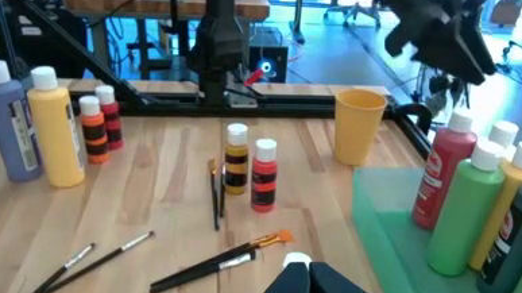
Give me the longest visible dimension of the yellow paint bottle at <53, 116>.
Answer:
16.4 centimeters
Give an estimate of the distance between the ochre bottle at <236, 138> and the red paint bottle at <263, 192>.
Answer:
8.1 centimeters
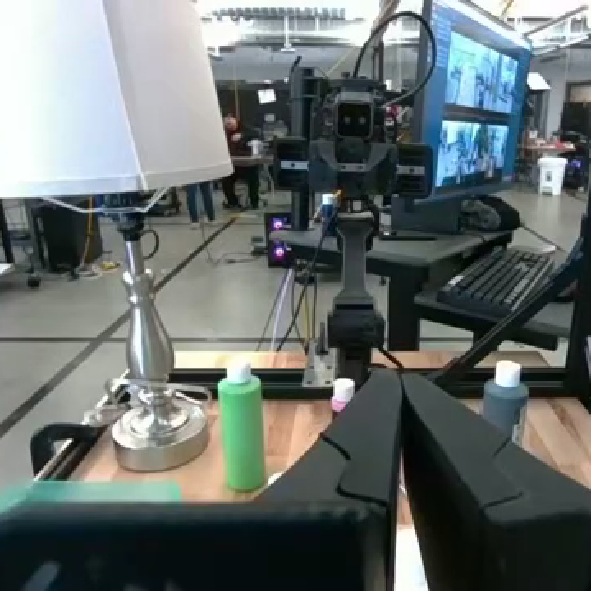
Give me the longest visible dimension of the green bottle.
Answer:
13.8 centimeters
